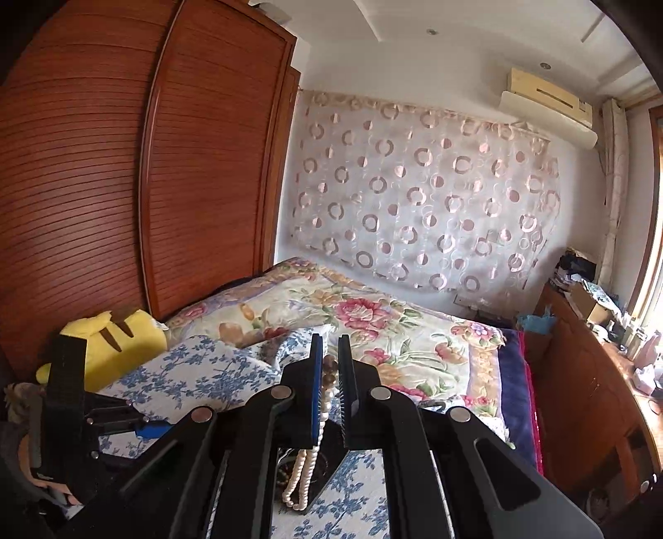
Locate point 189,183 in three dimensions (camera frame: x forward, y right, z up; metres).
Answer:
(0.852, -0.562, 0.382)

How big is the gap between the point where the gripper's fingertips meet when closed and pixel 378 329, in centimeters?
104.5

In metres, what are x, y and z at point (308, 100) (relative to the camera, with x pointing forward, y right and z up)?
(1.915, -0.201, 1.633)

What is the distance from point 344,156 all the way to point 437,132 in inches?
31.57

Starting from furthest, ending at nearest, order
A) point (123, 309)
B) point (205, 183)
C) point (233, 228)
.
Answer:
point (233, 228)
point (205, 183)
point (123, 309)

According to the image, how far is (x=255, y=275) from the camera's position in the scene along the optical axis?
4.610ft

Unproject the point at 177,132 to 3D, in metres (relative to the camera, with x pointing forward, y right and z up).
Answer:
(0.697, -0.562, 0.538)

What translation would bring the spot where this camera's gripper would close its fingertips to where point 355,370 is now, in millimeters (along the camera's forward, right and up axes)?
(-36, 8, 2)

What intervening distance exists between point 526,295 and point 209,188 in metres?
2.308

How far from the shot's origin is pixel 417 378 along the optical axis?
33.69 inches

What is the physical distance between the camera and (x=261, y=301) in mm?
1107

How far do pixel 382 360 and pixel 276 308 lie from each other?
511mm

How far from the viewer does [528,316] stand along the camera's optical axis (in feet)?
4.384

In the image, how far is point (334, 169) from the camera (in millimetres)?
2049

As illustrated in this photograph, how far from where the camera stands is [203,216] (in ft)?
3.224

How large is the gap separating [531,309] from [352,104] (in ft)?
7.594

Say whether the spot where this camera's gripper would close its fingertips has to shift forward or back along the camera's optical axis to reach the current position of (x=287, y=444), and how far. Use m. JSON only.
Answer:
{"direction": "back", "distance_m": 0.061}

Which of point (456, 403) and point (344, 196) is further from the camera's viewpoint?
point (344, 196)

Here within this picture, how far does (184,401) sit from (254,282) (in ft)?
3.109

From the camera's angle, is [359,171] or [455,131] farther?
[359,171]

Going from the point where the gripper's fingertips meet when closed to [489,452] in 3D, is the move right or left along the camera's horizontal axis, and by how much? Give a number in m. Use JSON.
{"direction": "right", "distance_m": 0.044}

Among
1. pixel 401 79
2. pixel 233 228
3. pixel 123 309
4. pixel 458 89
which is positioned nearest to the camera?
pixel 123 309

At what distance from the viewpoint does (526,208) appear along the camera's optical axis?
4.818ft

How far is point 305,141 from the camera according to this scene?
2.061m

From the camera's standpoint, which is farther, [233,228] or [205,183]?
[233,228]

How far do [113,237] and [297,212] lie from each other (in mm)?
1805

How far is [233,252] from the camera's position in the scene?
124.2 cm
